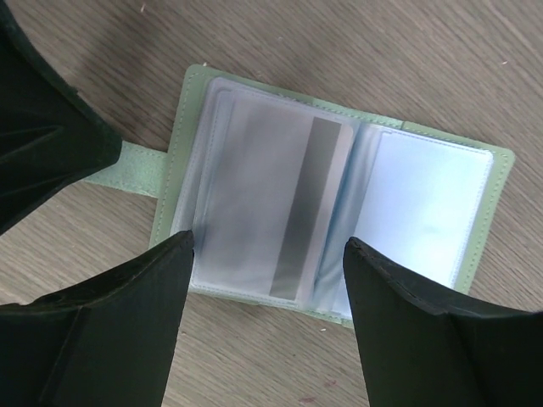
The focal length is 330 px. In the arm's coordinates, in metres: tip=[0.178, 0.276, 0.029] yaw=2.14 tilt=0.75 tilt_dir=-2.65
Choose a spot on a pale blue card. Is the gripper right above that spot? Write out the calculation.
Pale blue card: pixel (429, 212)
Spot straight below the gripper: (265, 238)
Offset right in the image ~ 0.084 m
Offset up in the image ~ 0.012 m
Image right, in the arm's axes = (cos(yaw), sin(yaw)) = (cos(2.14), sin(2.14)) = (-0.539, 0.842)
Image up, in the arm's axes = (-sin(yaw), cos(yaw)) = (-0.842, -0.539)
Move = offset right * image right + offset up * image up = 0.084 * (-0.539, 0.842) + 0.012 * (-0.842, -0.539) = (-0.055, 0.064) m
New position = tip + move = (0.178, 0.276) + (-0.055, 0.064) = (0.123, 0.340) m
Distance to move = sqrt((-0.055)**2 + 0.064**2) = 0.084 m
Lined up (within 0.02 m)? 0.084 >= 0.02, so no
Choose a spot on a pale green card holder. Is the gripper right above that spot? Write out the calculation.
Pale green card holder: pixel (495, 170)
Spot straight below the gripper: (265, 238)
Offset right in the image ~ 0.119 m
Offset up in the image ~ 0.033 m
Image right, in the arm's axes = (cos(yaw), sin(yaw)) = (cos(2.14), sin(2.14)) = (-0.539, 0.842)
Image up, in the arm's axes = (-sin(yaw), cos(yaw)) = (-0.842, -0.539)
Move = offset right * image right + offset up * image up = 0.119 * (-0.539, 0.842) + 0.033 * (-0.842, -0.539) = (-0.092, 0.082) m
New position = tip + move = (0.178, 0.276) + (-0.092, 0.082) = (0.086, 0.358) m
Distance to move = sqrt((-0.092)**2 + 0.082**2) = 0.123 m
Lined up (within 0.02 m)? 0.123 >= 0.02, so no
